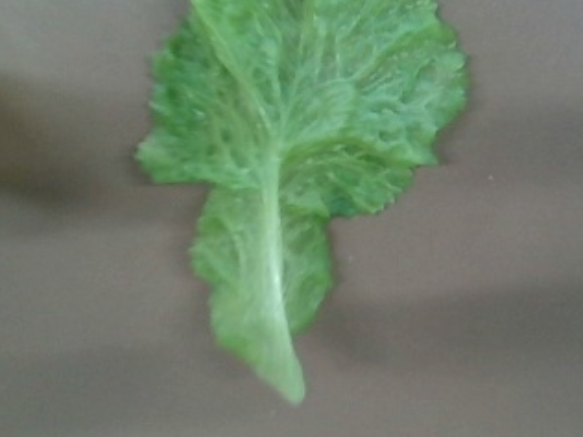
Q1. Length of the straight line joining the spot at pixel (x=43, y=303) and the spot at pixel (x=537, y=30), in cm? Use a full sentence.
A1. The spot at pixel (x=537, y=30) lies at a distance from the spot at pixel (x=43, y=303) of about 23.2 cm.

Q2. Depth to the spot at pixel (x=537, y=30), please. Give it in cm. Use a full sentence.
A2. The range from the camera to the spot at pixel (x=537, y=30) is 26.6 cm.

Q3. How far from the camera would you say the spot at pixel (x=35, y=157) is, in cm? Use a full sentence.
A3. The spot at pixel (x=35, y=157) appears at a camera distance of 29.4 cm.

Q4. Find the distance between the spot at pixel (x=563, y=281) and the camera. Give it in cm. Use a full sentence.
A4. The camera is separated from the spot at pixel (x=563, y=281) by 29.3 cm.

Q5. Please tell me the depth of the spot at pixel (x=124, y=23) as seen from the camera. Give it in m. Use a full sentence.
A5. The range from the camera to the spot at pixel (x=124, y=23) is 0.277 m.

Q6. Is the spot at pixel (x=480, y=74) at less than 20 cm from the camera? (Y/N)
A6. N.

